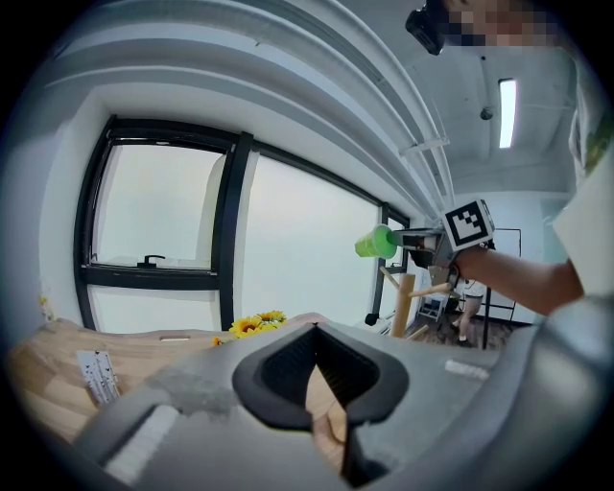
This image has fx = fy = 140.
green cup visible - Yep
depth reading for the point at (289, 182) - 99.9 cm
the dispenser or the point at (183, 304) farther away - No dispenser in this image
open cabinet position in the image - No open cabinet in view
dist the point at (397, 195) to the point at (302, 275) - 131.9 cm
